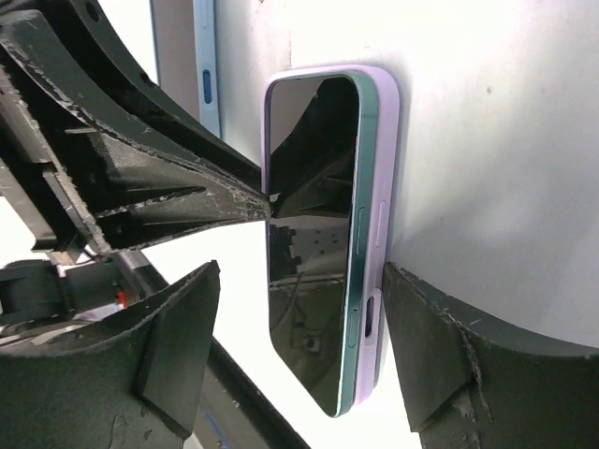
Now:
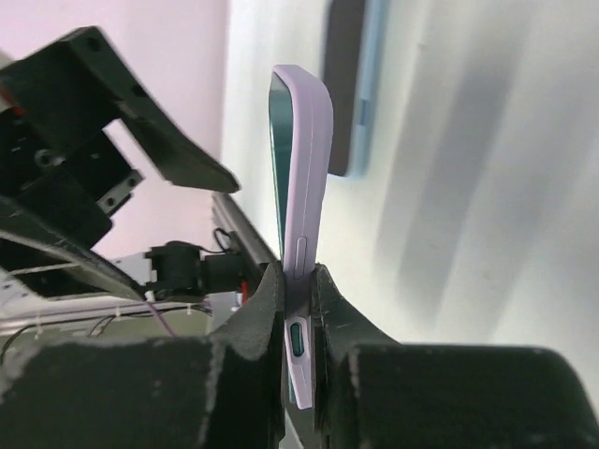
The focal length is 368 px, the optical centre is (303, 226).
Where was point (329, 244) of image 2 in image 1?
[201, 245]
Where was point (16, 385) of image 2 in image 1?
on the gripper
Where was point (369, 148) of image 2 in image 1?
[224, 130]
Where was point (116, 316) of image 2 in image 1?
out of view
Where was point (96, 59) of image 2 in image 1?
moved
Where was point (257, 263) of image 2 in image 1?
[133, 268]
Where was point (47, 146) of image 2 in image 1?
out of view
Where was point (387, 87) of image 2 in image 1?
[232, 53]
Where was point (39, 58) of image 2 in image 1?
moved
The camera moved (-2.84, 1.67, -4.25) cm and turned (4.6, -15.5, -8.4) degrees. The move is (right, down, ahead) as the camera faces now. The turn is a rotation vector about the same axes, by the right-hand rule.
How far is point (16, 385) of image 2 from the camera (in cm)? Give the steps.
In image 1: it moves with the camera, so can't triangulate
Depth by eye ≈ 3.2 cm
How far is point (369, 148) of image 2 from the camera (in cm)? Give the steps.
In image 1: (224, 130)
Lens distortion: small
Corrected for the turn = (224, 130) rotated by (-4.6, 15.5, 8.4) degrees = (337, 159)
Shift in x = 337 - 369 = -32 px
Pixels from centre = 337 - 303 = 34 px
Depth = (focal length × move right - pixels from centre × move ahead) / shift = (368 × (-2.84) - 34 × (-4.25)) / (-32) = (-1045.12 - (-144.5)) / (-32) = -900.62 / (-32) = 28.1 cm
